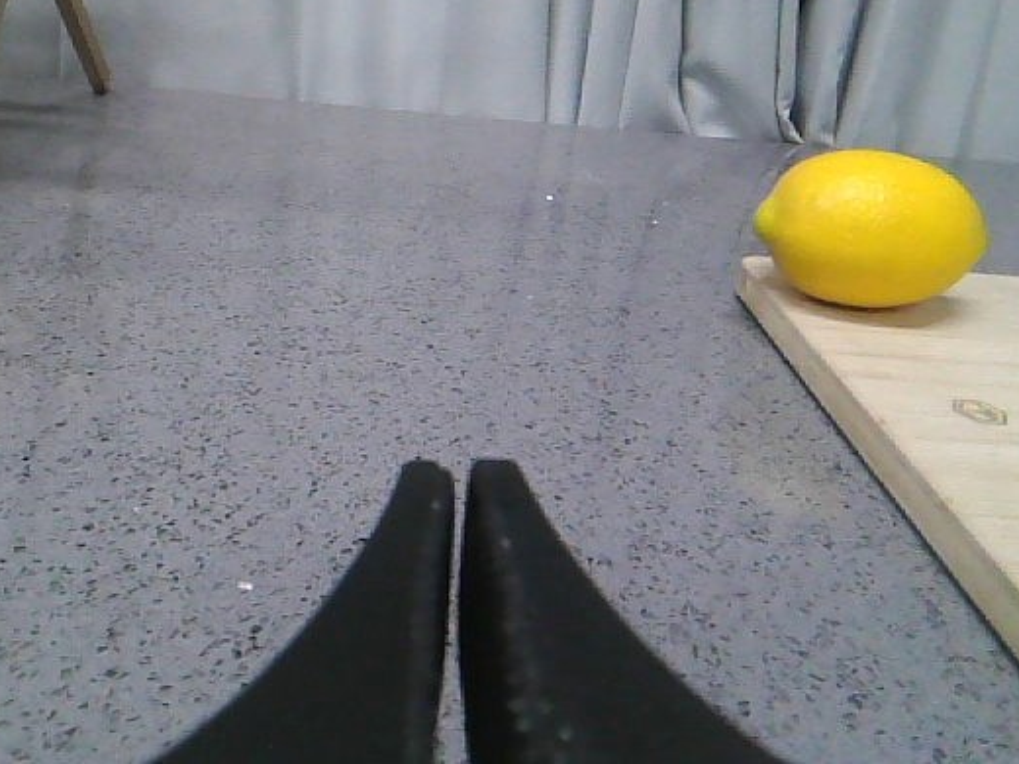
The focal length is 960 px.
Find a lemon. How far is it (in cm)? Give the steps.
Position in the image: (863, 226)
Opposite edges: (871, 149), (871, 306)
Span in pixels = 306 - 149 = 157 px
Physical span ≈ 6.3 cm
Distance = focal length · physical span / span in pixels = 960 · 6.3 / 157 = 38.5 cm
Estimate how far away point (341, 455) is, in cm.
30.3
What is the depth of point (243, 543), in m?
0.259
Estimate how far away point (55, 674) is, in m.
0.214
